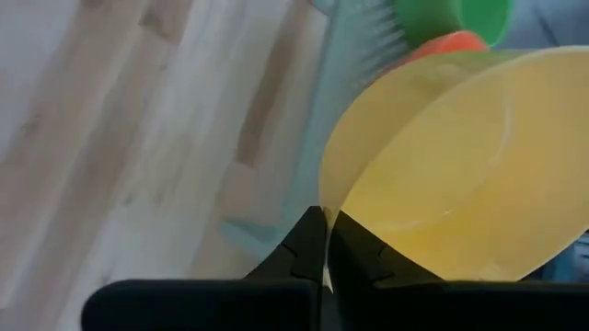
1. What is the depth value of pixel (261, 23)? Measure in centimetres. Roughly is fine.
Estimated at 35 centimetres.
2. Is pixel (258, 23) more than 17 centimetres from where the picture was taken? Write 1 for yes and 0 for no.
1
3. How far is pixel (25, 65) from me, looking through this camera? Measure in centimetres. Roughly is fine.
That's 23 centimetres.
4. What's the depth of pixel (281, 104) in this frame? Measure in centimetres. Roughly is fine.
37 centimetres, roughly.
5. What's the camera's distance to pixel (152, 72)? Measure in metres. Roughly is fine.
About 0.28 metres from the camera.
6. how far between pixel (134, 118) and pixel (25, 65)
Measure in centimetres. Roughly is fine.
Best guess: 8 centimetres.
